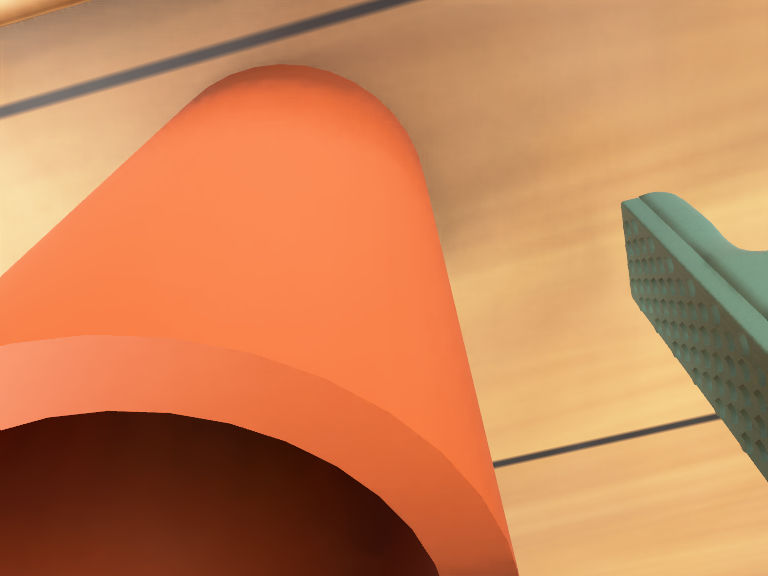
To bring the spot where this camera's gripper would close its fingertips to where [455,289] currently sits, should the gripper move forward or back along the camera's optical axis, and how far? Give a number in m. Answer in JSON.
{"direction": "forward", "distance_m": 0.022}

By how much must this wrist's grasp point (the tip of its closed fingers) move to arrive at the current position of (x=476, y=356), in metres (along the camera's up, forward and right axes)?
(-0.012, 0.031, 0.026)

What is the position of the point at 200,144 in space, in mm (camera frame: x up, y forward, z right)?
(18, 90, -23)

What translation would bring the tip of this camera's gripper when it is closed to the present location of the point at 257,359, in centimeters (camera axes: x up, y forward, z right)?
(0.0, -9.9, -0.6)

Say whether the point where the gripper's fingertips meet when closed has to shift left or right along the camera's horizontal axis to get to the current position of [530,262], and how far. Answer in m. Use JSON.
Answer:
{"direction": "right", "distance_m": 0.037}

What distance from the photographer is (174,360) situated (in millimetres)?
47

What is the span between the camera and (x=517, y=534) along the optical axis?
20.3 centimetres

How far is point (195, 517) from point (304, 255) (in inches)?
2.26

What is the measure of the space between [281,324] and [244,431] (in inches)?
3.00

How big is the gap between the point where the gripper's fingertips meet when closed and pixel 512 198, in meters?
0.04

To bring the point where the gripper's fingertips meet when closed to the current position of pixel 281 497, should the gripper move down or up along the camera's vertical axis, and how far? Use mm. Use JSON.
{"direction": "down", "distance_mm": 27}

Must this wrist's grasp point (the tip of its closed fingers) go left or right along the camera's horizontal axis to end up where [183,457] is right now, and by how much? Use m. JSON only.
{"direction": "left", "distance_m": 0.029}

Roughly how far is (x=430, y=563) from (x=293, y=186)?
4.3cm

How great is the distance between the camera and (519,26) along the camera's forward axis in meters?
0.14

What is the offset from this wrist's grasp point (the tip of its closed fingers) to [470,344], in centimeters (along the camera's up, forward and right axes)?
(-0.9, 2.9, 2.4)

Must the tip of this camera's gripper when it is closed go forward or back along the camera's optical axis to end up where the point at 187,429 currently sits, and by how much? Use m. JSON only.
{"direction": "back", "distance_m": 0.029}

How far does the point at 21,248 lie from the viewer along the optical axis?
0.16m

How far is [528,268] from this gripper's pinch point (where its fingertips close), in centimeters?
4.3

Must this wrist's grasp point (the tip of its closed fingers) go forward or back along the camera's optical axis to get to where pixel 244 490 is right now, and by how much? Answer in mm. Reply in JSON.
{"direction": "back", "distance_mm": 36}

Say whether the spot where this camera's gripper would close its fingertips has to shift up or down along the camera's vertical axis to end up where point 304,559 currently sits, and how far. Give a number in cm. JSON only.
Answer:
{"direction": "down", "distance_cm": 3.2}
